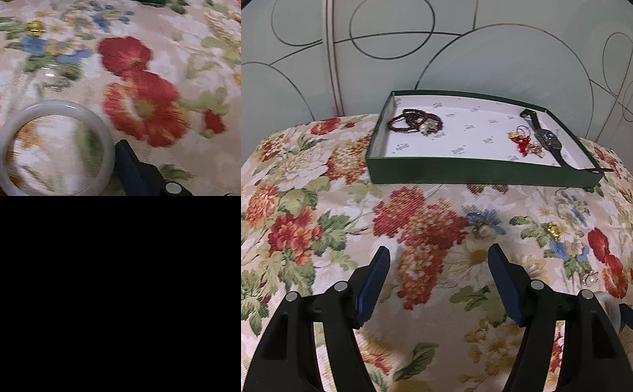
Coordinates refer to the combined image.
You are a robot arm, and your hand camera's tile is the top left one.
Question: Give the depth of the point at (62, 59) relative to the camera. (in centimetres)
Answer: 16.5 cm.

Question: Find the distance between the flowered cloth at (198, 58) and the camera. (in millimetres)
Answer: 194 mm.

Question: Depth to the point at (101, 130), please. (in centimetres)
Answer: 12.9 cm.

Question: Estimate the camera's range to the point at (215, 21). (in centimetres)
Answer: 24.5 cm.

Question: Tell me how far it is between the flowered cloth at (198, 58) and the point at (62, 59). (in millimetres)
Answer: 121 mm.

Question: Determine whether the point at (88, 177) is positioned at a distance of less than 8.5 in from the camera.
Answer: Yep.

